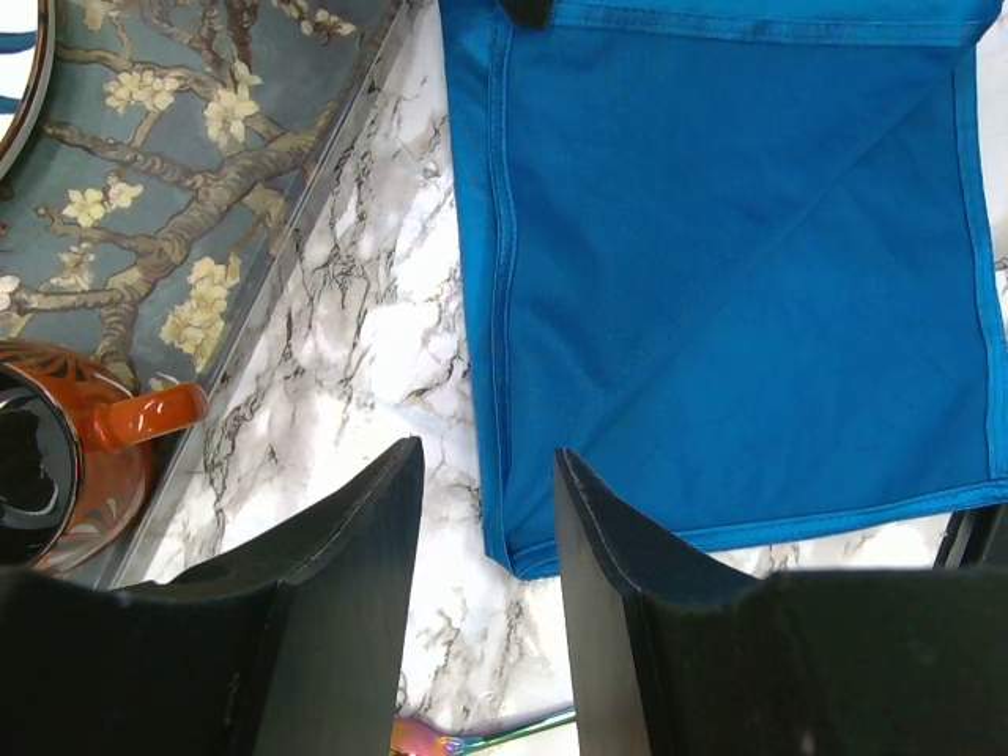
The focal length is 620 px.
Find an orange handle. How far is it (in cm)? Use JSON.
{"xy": [123, 424], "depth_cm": 18.6}
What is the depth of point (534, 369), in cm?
25.4
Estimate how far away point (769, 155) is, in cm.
26.9
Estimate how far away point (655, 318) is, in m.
0.261
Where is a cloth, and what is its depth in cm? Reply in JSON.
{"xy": [730, 263], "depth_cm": 26.6}
